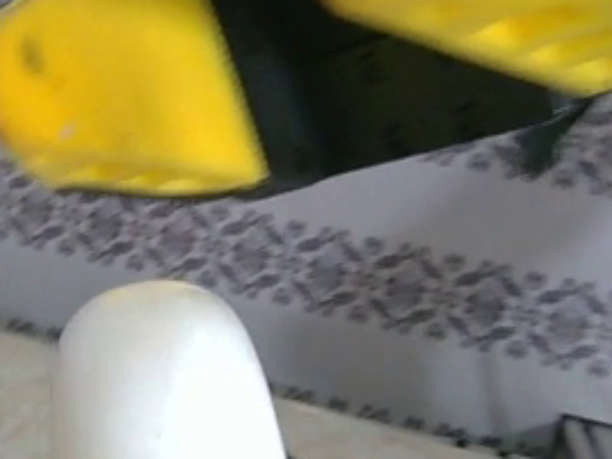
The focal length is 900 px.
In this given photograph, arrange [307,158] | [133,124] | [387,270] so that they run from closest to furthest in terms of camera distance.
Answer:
[133,124] → [307,158] → [387,270]

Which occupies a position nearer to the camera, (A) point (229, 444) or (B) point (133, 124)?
(A) point (229, 444)

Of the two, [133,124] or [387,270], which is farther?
[387,270]

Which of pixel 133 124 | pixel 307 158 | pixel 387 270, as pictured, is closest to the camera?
pixel 133 124

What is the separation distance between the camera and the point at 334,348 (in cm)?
70.7

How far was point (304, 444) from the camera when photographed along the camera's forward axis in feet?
1.907

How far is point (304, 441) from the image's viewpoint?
1.917 ft

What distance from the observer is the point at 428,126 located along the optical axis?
174mm

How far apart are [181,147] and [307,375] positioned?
0.576m

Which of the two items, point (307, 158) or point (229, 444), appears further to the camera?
point (307, 158)

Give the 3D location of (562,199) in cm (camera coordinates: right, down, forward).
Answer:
(17.8, -2.1, 66.0)

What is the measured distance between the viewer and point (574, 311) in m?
0.679

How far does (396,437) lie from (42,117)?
20.33 inches

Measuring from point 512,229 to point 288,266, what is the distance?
165 millimetres

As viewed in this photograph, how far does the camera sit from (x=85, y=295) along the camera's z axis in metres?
0.720

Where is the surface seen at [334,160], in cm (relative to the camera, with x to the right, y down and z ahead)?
(0.5, -1.4, 18.7)

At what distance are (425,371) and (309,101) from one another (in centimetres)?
54.2

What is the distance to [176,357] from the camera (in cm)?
7.6

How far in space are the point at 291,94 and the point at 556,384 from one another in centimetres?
56.1

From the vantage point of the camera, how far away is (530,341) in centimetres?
68.8

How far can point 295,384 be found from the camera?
28.30 inches

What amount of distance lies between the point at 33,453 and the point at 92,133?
1.338 feet

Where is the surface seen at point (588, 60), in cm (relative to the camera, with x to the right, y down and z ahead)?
(3.3, -2.0, 11.2)
